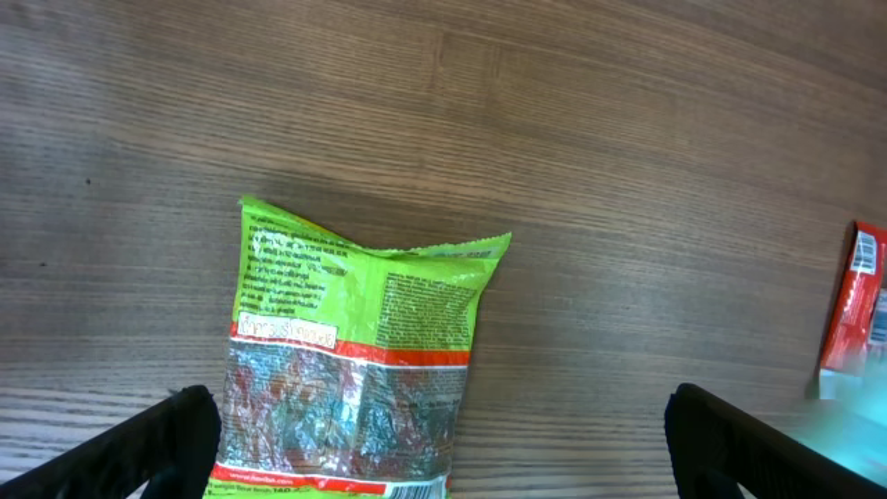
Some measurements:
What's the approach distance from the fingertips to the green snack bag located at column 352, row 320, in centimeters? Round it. approximately 12 centimeters
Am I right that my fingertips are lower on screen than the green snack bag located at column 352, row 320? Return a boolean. true
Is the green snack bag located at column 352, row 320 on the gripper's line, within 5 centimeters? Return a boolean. false
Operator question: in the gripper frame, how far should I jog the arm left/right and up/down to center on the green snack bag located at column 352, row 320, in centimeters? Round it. left: 5 centimeters, then down: 6 centimeters
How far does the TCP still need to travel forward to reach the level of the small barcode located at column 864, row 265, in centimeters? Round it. approximately 25 centimeters
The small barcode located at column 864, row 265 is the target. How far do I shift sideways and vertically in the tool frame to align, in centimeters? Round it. right: 34 centimeters, then down: 10 centimeters
